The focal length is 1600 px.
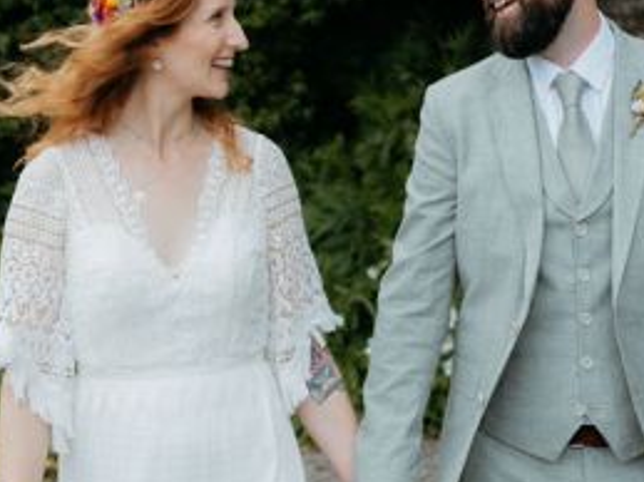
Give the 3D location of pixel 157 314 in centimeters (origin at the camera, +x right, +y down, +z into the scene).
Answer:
(-27, 12, 268)

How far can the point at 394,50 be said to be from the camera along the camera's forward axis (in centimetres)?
914

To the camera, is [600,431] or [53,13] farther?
[53,13]

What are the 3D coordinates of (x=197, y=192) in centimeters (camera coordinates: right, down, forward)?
(-21, -8, 277)

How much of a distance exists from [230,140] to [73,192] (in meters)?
0.30

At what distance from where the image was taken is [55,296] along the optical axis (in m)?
2.71

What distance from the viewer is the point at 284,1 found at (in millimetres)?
8991

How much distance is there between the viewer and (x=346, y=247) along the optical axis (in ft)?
26.1

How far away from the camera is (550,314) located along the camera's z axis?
99.8 inches

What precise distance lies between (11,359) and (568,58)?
1.04 m

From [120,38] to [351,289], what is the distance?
5063mm

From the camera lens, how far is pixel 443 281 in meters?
2.63

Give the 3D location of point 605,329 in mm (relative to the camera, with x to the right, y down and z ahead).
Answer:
(446, 139, 2514)

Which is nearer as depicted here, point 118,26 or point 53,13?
point 118,26

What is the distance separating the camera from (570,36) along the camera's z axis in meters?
2.60

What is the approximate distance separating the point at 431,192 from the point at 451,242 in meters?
0.09

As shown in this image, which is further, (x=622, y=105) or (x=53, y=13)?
(x=53, y=13)

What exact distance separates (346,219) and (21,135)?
1.93 metres

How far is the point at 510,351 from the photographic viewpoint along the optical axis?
99.2 inches

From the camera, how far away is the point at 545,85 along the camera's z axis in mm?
2609

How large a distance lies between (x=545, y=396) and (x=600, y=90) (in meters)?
0.51
